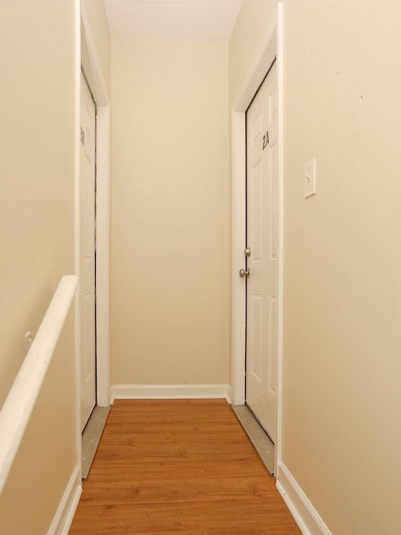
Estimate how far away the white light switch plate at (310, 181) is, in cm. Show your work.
Edges: (310, 160), (310, 197)
Physical size ≈ 13.0 cm
Size in pixels = 197 - 160 = 37 px
Focal length ≈ 420 px
Distance = focal length * physical size / size in pixels = 420 * 13.0 / 37 = 147.6 cm
